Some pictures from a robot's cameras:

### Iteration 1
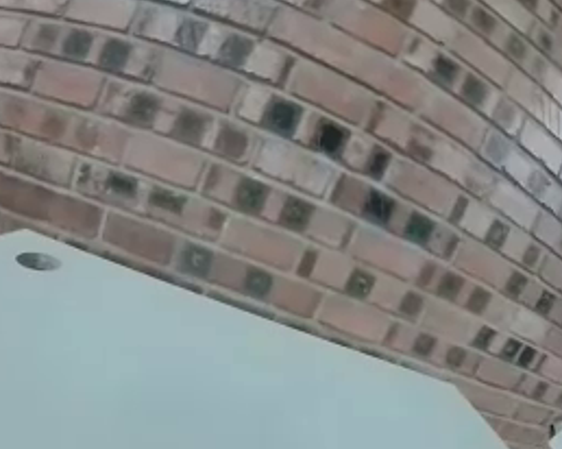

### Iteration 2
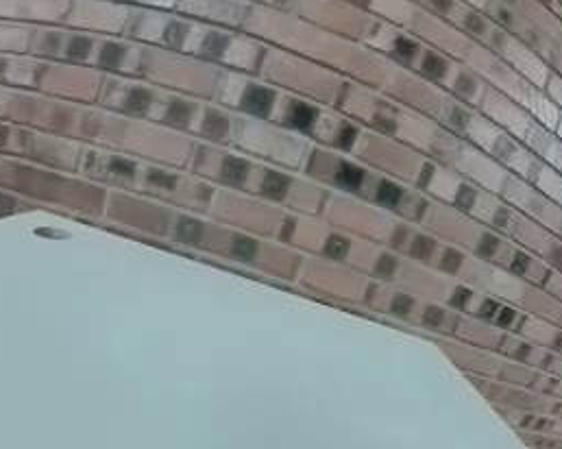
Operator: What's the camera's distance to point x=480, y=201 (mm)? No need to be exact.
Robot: 579
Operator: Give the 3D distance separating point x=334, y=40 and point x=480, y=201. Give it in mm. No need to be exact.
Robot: 394
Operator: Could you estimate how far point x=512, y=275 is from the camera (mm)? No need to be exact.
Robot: 600
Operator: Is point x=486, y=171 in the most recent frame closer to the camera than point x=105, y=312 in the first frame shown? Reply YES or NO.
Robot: NO
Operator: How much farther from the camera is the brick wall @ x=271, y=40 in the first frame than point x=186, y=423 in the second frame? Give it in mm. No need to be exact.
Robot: 264
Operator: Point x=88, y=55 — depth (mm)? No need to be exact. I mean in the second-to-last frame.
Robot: 460
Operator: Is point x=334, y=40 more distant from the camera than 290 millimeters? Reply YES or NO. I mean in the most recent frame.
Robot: YES
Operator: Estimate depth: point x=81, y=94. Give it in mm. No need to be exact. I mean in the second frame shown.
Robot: 539
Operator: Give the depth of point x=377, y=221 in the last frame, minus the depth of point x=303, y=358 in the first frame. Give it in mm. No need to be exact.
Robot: 163
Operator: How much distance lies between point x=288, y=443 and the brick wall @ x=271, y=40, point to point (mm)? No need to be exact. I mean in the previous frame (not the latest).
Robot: 511
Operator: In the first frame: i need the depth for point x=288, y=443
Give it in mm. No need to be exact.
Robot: 242
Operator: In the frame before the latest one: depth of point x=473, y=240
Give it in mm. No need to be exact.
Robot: 513
